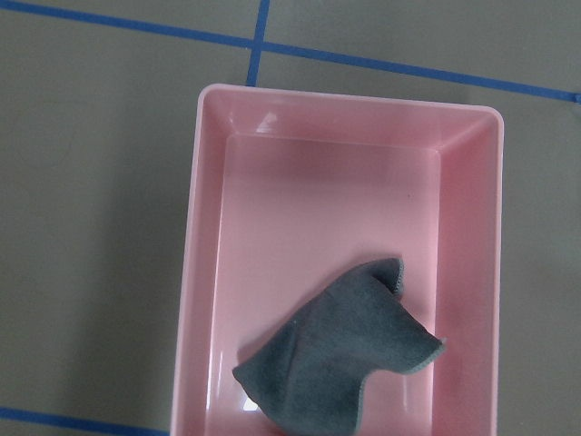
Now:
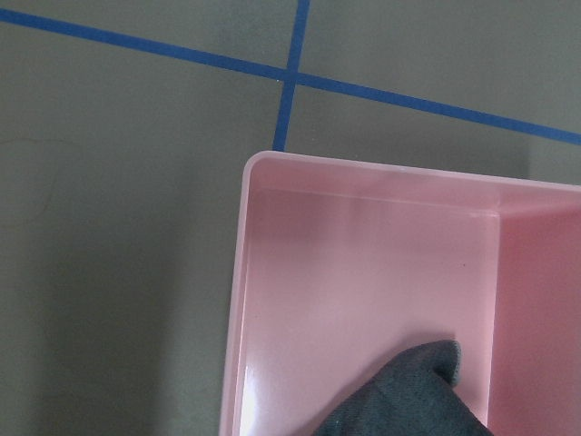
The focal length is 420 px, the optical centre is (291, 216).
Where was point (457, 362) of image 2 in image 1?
[399, 274]
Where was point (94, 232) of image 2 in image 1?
[103, 170]
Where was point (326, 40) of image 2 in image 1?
[286, 14]
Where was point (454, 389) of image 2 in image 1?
[399, 298]
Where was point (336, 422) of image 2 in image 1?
[294, 322]
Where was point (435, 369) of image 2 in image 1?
[375, 275]
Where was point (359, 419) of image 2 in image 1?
[310, 314]
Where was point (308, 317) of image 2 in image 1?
[273, 238]
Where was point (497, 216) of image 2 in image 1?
[437, 154]
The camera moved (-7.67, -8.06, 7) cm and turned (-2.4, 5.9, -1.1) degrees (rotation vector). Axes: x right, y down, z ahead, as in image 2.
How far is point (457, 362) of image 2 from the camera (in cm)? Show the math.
Same point in image 1: (399, 274)
Lens distortion: small
Corrected for the turn = (399, 274) rotated by (2.4, -5.9, 1.1) degrees = (353, 257)
Parallax in y = 257 - 362 = -105 px
Pixels from centre = 257 - 216 = 41 px
Depth = (focal length * move down - pixels from centre * move ahead) / parallax = (420 * (-8.06) - 41 * 7) / (-105) = (-3385.2 - 287) / (-105) = -3672.2 / (-105) = 35.0 cm
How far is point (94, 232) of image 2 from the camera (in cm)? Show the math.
Same point in image 1: (103, 170)
Lens distortion: small
Corrected for the turn = (103, 170) rotated by (2.4, -5.9, 1.1) degrees = (48, 145)
Parallax in y = 145 - 232 = -87 px
Pixels from centre = 145 - 216 = -71 px
Depth = (focal length * move down - pixels from centre * move ahead) / parallax = (420 * (-8.06) - (-71) * 7) / (-87) = (-3385.2 - (-497)) / (-87) = -2888.2 / (-87) = 33.2 cm
